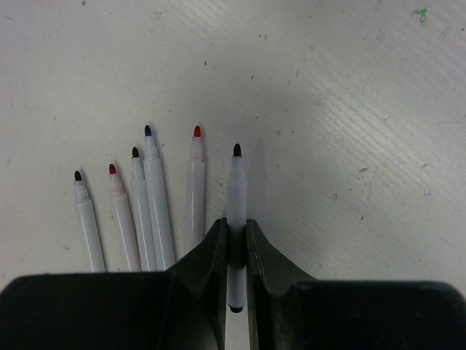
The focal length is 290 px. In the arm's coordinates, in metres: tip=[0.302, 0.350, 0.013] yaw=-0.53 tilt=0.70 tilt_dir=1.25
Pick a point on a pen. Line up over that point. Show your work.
Pen: at (83, 204)
Spot straight below the gripper: (236, 214)
Error right in the picture ≈ -0.087 m
Error up in the picture ≈ 0.001 m
Picture right, in the arm's axes = (cos(yaw), sin(yaw)) = (cos(-0.53), sin(-0.53)) = (0.863, -0.506)
Picture up, in the arm's axes = (-sin(yaw), cos(yaw)) = (0.506, 0.863)
Move = error right * picture right + error up * picture up = -0.087 * (0.863, -0.506) + 0.001 * (0.506, 0.863) = (-0.075, 0.045) m
New position = tip + move = (0.302, 0.350) + (-0.075, 0.045) = (0.227, 0.395) m
Length of the move = sqrt((-0.075)^2 + 0.045^2) = 0.087 m
Lined up before moving (within 0.02 m)? 0.087 >= 0.02, so no
